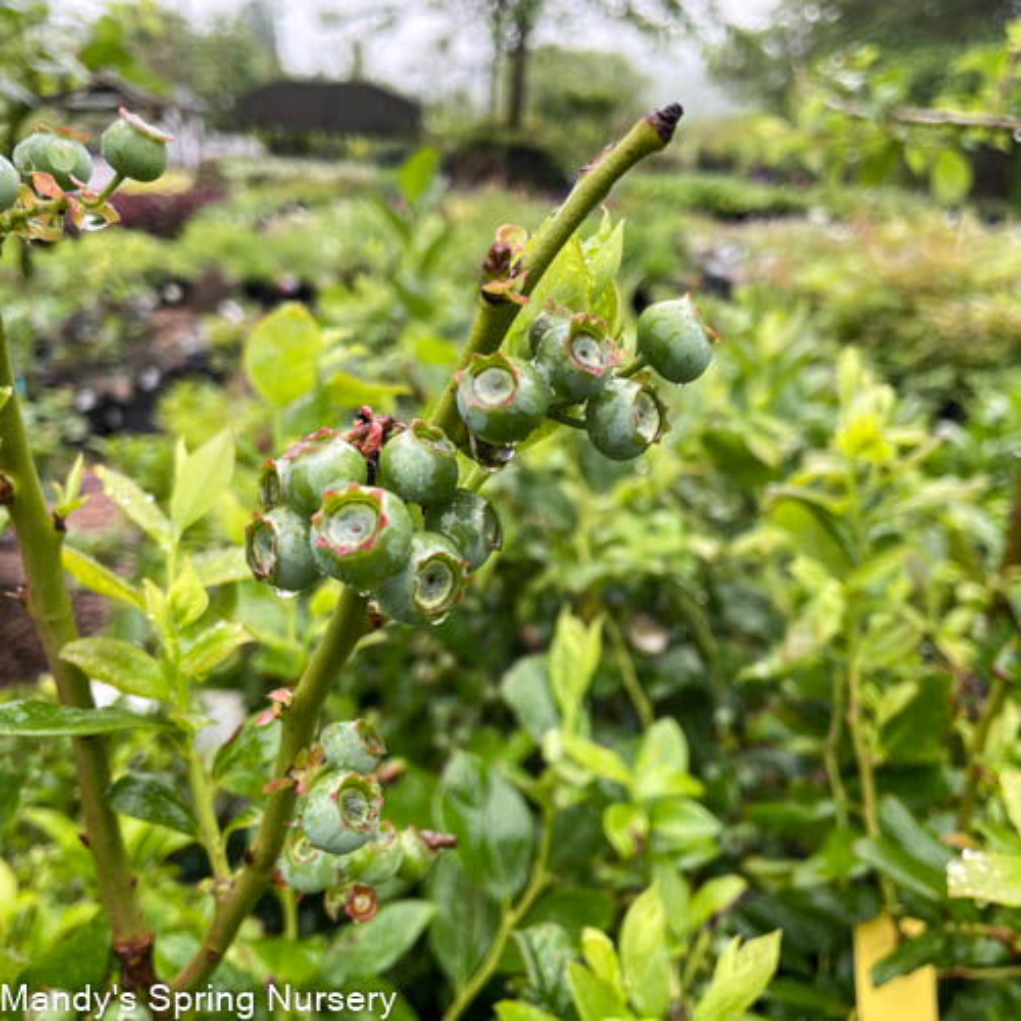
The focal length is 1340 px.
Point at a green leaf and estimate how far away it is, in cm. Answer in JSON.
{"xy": [487, 825], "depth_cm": 25.2}
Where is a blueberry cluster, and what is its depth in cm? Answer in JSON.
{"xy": [413, 468], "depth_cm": 13.8}
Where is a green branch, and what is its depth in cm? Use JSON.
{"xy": [284, 797], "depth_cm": 16.6}
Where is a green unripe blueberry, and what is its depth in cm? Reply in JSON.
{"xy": [362, 536], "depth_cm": 13.5}
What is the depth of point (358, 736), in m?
0.159
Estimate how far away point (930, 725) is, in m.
0.275
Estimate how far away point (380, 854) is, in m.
0.171
